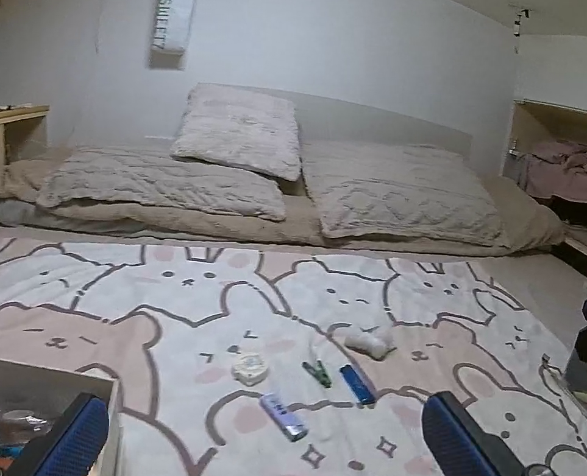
Operator: Depth to the surface at (289, 32), please. No need to be exact. Answer in a sentence.
Robot: It's 123 cm away.
Operator: Depth to the surface at (89, 262), please. No need to be exact. Answer in a sentence.
Robot: It's 72 cm away.
Operator: Depth to the surface at (69, 185), please. No need to be exact. Answer in a sentence.
Robot: It's 84 cm away.
Operator: Depth to the surface at (447, 395), please. No need to be exact. Answer in a sentence.
Robot: It's 10 cm away.
Operator: Depth to the surface at (331, 222), please. No need to be exact. Answer in a sentence.
Robot: It's 104 cm away.
Operator: Depth to the surface at (465, 332), please. No need to be exact. Answer in a sentence.
Robot: It's 70 cm away.
Operator: Give an estimate of the distance between the surface at (69, 185) and the surface at (331, 222). No need to be exact. Answer in a sentence.
Robot: The distance is about 71 cm.
Operator: Where along the depth axis is the surface at (208, 35), counting from the camera? No need to be exact. Tell me briefly.
Robot: Roughly 117 cm.
